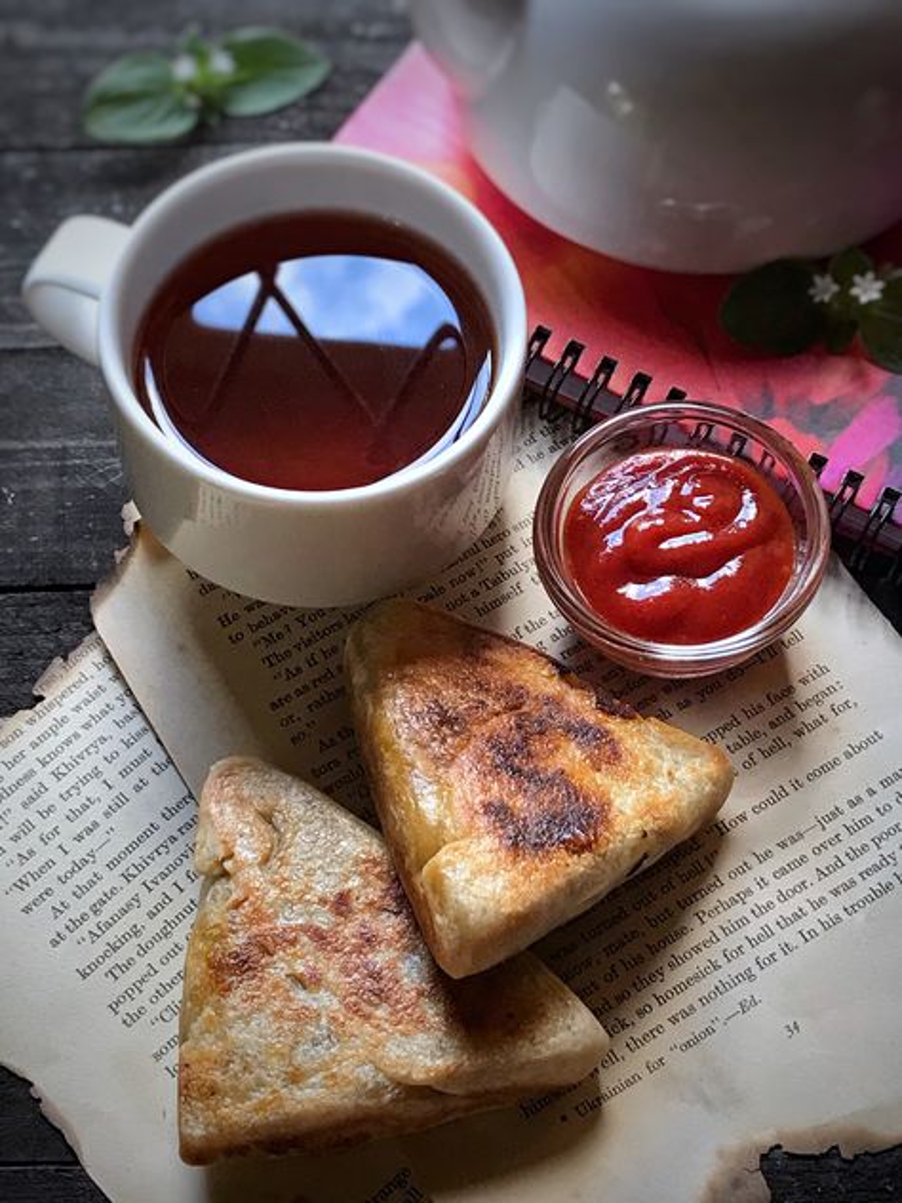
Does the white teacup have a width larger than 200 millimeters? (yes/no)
no
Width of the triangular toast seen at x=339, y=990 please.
About 78 millimeters across.
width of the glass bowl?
Approximately 65 millimeters.
